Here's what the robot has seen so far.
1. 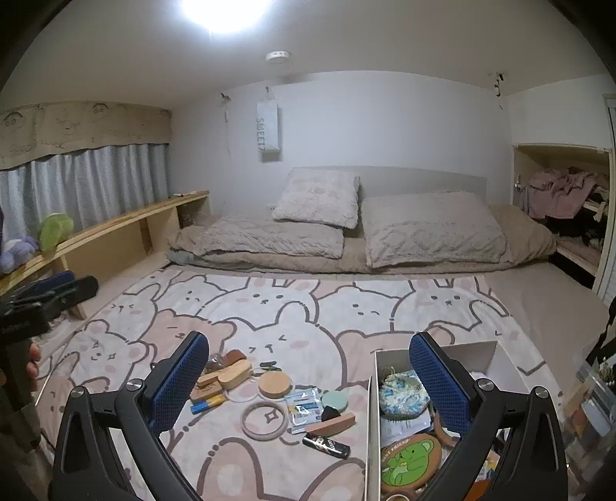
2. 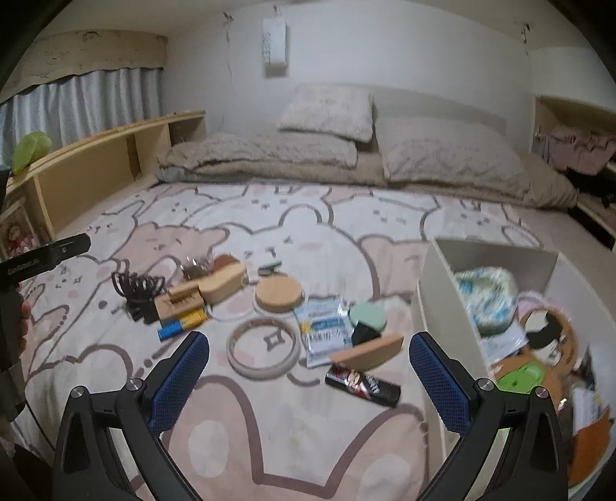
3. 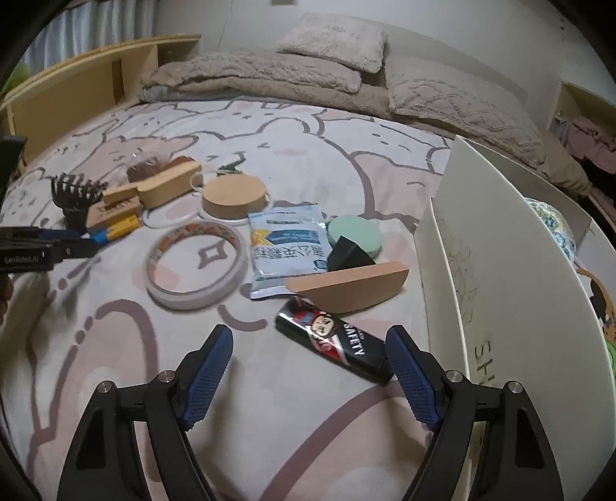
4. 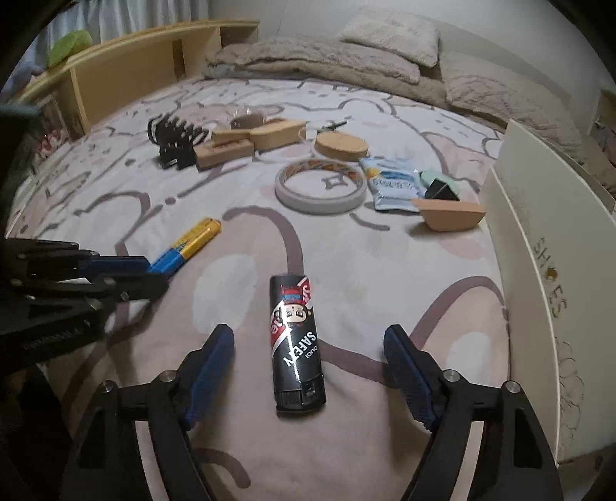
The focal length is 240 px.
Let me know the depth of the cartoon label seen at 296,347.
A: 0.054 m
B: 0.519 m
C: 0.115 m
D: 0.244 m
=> C
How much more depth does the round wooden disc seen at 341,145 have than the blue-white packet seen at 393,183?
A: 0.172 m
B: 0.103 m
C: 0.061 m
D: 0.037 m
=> D
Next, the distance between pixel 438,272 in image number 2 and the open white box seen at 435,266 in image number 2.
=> 0.010 m
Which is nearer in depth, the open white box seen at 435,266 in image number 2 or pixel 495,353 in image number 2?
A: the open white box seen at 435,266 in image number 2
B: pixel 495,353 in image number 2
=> B
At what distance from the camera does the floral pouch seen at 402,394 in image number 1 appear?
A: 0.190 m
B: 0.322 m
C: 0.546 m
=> B
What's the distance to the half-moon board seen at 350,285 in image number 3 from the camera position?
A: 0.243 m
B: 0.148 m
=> B
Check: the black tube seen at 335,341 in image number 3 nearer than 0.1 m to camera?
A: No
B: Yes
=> A
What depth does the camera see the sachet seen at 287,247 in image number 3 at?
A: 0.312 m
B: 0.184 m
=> B
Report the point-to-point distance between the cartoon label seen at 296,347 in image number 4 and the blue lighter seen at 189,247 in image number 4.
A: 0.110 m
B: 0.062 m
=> A
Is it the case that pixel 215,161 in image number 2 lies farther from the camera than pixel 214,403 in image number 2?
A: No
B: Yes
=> B
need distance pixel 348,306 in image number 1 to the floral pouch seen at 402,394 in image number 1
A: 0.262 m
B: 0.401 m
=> B
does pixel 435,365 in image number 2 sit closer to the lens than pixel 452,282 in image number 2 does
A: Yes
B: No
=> A
